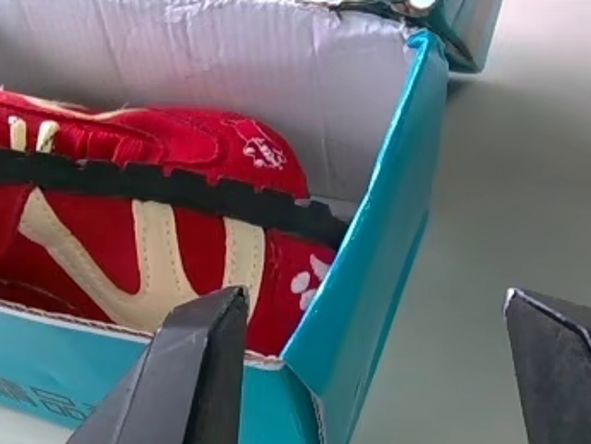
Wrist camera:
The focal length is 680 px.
Operator: Let me check the distance from the surface at [218, 48] to the surface at [439, 16].
Robot: 79mm
Operator: Length of the straight line joining the surface at [285, 59] and the surface at [2, 410]?
Robot: 149mm
Operator: Who is nearer to the camera, the surface at [550, 436] or the surface at [406, 240]?
Robot: the surface at [550, 436]
Operator: Which is closer to the camera if you compare the surface at [218, 48] and the surface at [439, 16]?
Robot: the surface at [439, 16]
Operator: Could you estimate how far the surface at [139, 12] is from the camera?
Robot: 247mm
Operator: Estimate how far from the lens the surface at [2, 410] is.
Robot: 220mm
Operator: distance from camera to the surface at [285, 59]?
Robot: 233mm
Operator: Judging from the image, how far is the surface at [550, 436] from the surface at [406, 240]?
Robot: 131mm
